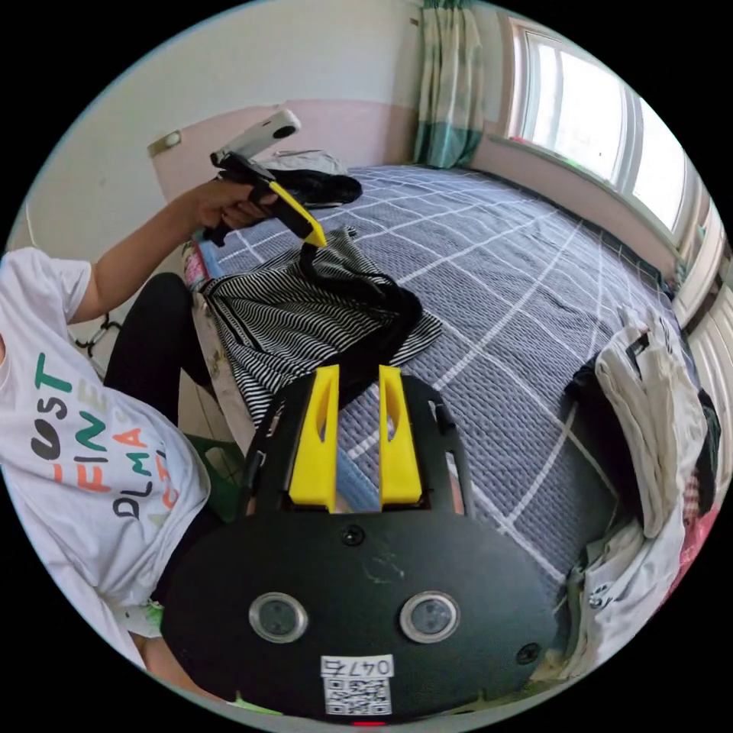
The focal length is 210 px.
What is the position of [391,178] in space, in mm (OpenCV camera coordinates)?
(112, -925, 776)

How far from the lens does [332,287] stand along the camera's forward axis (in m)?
0.282

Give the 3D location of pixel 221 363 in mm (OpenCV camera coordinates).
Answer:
(-217, -13, 274)

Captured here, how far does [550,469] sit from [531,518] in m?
0.063

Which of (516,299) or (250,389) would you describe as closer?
(250,389)

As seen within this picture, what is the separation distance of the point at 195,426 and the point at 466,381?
91.3cm

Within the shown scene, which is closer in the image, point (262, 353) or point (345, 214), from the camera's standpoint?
point (262, 353)

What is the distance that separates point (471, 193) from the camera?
2.271 ft

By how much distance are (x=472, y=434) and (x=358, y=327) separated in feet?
0.592

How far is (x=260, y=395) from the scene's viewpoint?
0.728 feet

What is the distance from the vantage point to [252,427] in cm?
22.8

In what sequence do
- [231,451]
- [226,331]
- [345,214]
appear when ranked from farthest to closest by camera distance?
1. [231,451]
2. [345,214]
3. [226,331]

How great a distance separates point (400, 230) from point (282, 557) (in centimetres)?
56.8

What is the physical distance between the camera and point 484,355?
0.871 ft

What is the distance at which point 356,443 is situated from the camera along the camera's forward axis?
8.29 inches

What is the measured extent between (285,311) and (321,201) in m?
0.509

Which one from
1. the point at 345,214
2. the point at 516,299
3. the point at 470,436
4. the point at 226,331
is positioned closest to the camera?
the point at 470,436

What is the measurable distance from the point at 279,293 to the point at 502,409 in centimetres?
33.2

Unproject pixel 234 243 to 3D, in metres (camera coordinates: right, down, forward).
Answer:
(-0.347, -0.335, 0.435)

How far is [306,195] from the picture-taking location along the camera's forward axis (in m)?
0.530

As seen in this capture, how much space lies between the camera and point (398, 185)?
0.683 meters

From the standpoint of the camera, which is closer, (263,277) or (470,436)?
(470,436)

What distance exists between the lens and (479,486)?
0.183 m
